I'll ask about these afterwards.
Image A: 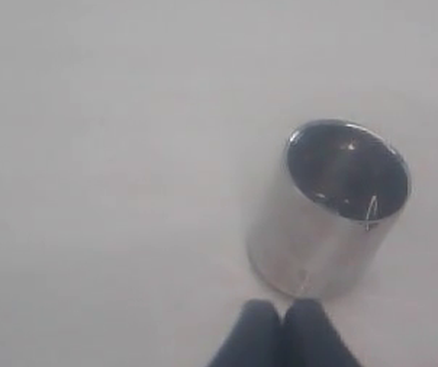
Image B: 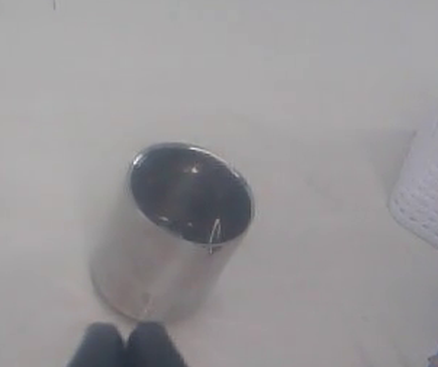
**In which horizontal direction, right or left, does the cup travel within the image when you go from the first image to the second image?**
left

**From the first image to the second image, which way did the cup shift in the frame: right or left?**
left

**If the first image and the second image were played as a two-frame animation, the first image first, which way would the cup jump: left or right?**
left

